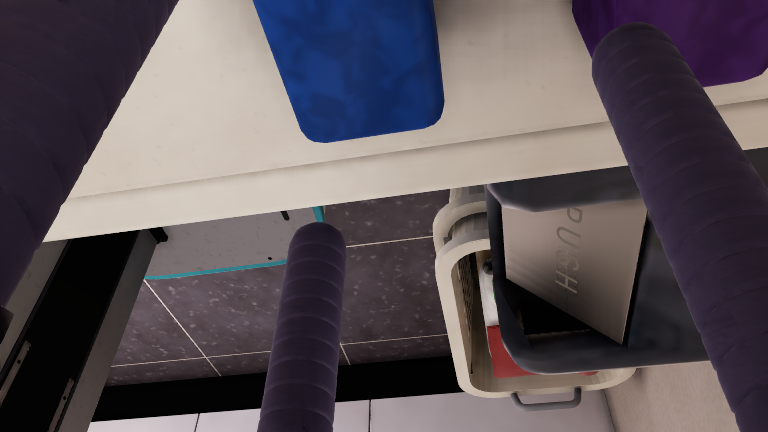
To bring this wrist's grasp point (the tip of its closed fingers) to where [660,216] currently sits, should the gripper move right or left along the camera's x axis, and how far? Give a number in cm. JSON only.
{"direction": "right", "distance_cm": 4.5}

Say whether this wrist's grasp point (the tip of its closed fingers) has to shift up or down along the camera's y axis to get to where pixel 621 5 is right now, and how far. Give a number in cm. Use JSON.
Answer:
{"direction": "up", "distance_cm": 2.7}

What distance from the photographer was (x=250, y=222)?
3.452 ft

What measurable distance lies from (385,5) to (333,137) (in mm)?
50

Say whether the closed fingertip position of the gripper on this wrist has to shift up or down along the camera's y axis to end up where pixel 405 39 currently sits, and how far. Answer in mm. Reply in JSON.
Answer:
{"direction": "up", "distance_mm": 19}

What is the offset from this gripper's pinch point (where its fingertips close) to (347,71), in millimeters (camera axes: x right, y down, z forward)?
(-10, -12, 37)

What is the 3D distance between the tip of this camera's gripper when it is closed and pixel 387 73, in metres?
0.04

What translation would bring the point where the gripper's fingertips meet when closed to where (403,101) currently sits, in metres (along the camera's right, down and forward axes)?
(0.007, -0.004, 0.045)

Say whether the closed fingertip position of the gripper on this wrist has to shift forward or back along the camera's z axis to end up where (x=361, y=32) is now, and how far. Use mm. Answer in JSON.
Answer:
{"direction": "forward", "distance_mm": 28}

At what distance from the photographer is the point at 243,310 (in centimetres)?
170.5

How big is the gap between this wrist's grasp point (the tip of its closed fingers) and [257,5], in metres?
0.05

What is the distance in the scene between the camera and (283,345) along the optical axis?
0.14 meters

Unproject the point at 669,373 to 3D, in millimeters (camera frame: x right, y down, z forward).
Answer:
(508, 280, 1033)

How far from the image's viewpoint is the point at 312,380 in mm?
132

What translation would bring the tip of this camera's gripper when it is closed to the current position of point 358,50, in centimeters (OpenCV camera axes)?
(-0.6, -1.6, 3.2)

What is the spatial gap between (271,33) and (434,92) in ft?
0.17

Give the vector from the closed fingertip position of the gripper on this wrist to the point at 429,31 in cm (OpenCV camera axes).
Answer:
(1.4, -2.2, 3.2)

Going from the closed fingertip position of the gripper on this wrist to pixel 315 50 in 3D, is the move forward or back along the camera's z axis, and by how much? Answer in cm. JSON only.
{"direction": "forward", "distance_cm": 3.2}

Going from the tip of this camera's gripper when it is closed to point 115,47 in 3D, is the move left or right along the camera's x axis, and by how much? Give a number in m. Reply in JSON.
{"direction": "left", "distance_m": 0.029}

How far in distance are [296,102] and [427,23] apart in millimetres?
48
